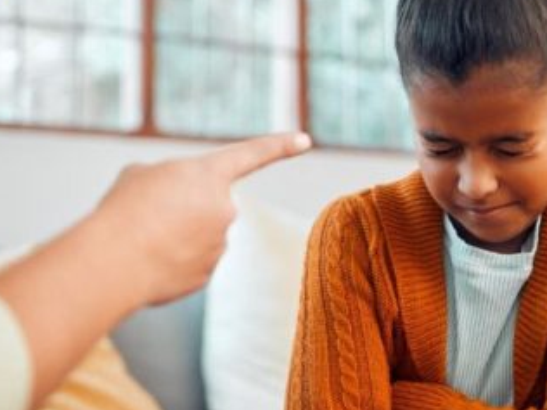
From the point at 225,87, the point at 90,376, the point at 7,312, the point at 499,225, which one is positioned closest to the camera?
the point at 7,312

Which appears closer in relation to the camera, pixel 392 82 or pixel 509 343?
pixel 509 343

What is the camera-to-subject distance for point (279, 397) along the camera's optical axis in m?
2.49

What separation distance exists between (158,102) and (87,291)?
3.51 metres

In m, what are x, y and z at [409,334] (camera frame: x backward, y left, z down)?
(-1.14, -0.14, 0.14)

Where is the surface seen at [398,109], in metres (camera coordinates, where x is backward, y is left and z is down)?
(-4.73, -0.54, -0.41)

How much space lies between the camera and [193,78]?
13.6 ft

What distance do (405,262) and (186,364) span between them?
1554 mm

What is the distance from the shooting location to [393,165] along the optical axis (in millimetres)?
4548

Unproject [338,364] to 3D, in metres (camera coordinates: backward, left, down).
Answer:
(-1.12, -0.07, 0.16)

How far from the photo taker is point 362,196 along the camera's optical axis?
4.13 ft

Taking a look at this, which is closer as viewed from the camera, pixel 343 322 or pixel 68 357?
pixel 68 357

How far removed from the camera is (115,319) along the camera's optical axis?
1.88 feet

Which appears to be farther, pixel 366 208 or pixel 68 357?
pixel 366 208

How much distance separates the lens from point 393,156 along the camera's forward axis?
4.56 meters

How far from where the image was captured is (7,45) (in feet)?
12.3

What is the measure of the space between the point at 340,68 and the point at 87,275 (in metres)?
4.07

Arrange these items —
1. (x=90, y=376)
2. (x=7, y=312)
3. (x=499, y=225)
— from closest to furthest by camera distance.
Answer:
(x=7, y=312)
(x=499, y=225)
(x=90, y=376)

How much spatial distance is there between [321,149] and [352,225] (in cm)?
316

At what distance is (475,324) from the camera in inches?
45.9

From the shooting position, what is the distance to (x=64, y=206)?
3.61m

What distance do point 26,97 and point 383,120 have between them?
161cm

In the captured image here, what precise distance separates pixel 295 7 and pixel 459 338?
3.36 meters
